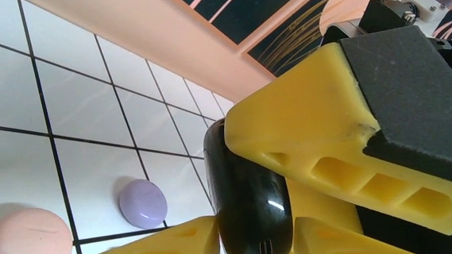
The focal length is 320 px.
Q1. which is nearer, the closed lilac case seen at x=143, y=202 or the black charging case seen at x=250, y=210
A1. the black charging case

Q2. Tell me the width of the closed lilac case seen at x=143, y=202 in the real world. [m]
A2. around 0.05 meters

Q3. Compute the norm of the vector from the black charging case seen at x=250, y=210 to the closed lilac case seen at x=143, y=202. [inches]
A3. around 10 inches

